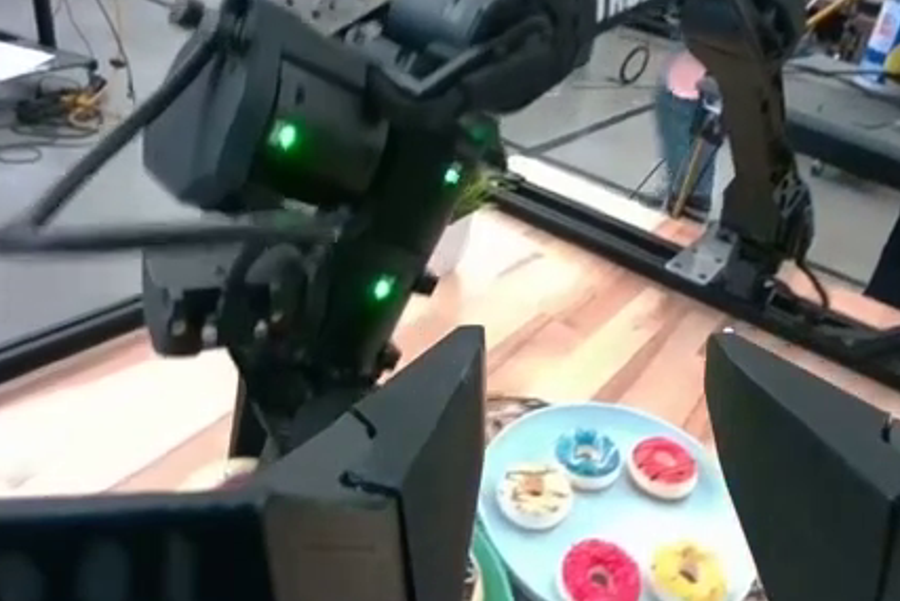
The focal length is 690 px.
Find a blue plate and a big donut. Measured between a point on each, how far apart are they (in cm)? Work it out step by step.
Blue plate: pixel (633, 519), depth ≈ 45.1 cm
Big donut: pixel (601, 574), depth ≈ 39.6 cm
Offset across the image ≈ 2.7 cm
Depth offset = 45.1 − 39.6 = 5.5 cm
Straight-line distance = √(offset across the image² + depth offset²) = √(2.7² + 5.5²) = 6.1 cm
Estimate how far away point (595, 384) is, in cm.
57.9
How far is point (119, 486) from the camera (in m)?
0.404
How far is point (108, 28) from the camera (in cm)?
334.5
